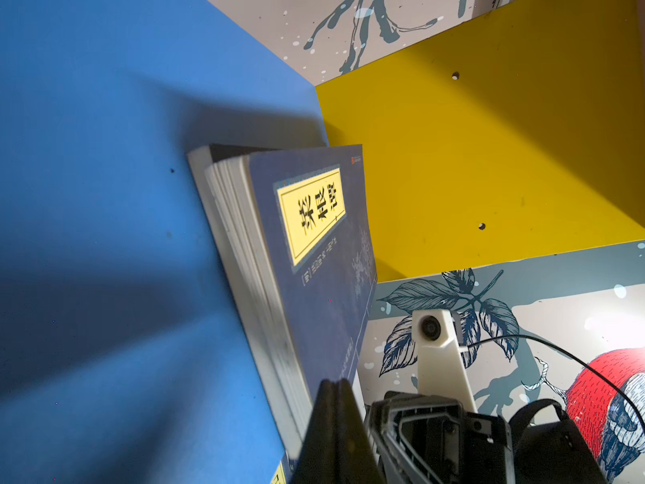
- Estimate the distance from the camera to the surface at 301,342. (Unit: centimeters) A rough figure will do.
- It's about 11 cm away.
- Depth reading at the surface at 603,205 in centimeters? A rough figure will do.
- I'd estimate 22 cm.
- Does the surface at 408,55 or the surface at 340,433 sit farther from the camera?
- It's the surface at 408,55.
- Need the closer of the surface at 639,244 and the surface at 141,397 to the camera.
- The surface at 141,397, it seems.
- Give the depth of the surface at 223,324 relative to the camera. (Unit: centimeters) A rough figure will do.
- 11 cm, roughly.
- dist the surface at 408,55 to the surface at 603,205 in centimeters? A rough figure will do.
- I get 20 cm.
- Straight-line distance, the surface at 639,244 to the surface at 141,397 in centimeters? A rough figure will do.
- That's roughly 75 cm.
